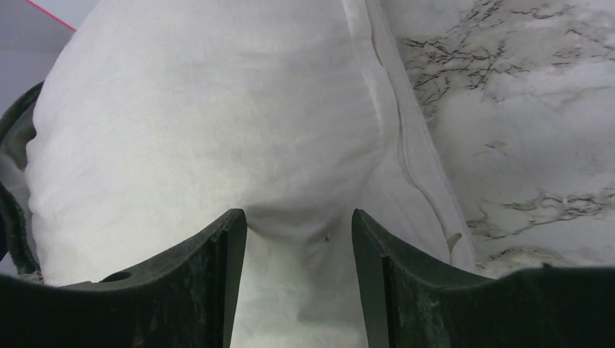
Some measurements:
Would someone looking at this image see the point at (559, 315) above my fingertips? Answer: No
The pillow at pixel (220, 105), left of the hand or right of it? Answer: Left
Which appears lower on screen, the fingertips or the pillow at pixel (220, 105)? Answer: The fingertips
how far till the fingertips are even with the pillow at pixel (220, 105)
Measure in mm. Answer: 57 mm
